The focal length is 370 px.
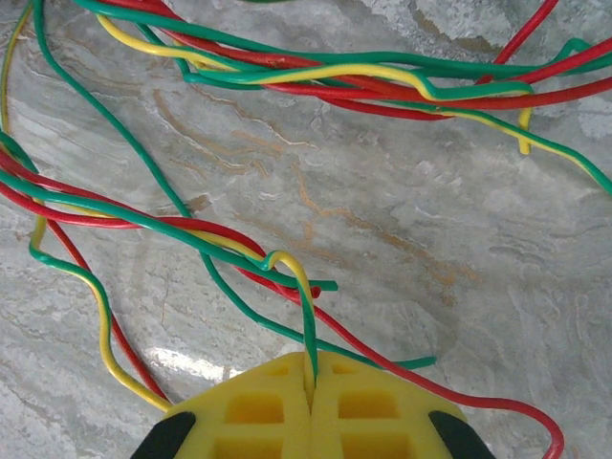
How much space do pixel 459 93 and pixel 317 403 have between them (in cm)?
8.5

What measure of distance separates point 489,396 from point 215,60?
13.8 centimetres

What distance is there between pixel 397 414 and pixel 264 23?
0.458 feet

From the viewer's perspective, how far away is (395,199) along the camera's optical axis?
0.132 metres

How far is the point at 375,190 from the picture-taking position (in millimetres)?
134

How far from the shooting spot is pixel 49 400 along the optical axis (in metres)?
0.166

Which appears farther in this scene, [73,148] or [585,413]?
[73,148]

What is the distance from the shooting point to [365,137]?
0.134 meters

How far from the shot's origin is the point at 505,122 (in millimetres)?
122

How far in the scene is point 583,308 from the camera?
11.9 cm

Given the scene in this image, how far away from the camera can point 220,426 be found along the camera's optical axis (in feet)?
0.199

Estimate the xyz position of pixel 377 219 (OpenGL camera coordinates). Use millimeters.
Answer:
(25, 4, -134)

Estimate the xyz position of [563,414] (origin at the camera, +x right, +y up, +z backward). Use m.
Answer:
(0.084, -0.060, -0.121)

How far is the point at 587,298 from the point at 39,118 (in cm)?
22.8

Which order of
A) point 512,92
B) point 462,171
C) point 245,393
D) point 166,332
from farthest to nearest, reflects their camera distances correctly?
point 166,332 → point 462,171 → point 512,92 → point 245,393

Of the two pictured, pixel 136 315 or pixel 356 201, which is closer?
pixel 356 201

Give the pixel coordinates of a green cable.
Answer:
(308, 330)

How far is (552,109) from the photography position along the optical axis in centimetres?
12.1
